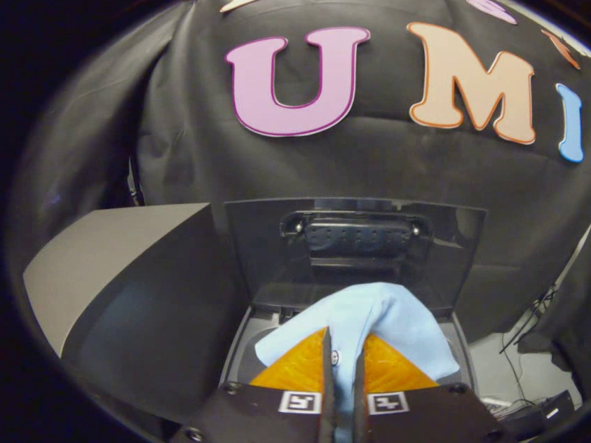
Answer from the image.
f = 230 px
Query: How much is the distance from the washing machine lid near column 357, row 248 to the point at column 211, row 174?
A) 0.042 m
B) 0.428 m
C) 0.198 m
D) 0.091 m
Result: B
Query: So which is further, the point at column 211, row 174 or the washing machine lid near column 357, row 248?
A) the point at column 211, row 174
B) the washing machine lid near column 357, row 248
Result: A
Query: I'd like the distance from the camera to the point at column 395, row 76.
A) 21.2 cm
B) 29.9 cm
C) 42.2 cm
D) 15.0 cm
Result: B
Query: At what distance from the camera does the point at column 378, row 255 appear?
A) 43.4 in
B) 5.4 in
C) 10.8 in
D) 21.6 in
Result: C
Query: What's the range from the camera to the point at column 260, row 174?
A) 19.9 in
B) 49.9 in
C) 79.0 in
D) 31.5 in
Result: A
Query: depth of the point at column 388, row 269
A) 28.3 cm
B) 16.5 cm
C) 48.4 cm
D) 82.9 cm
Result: A
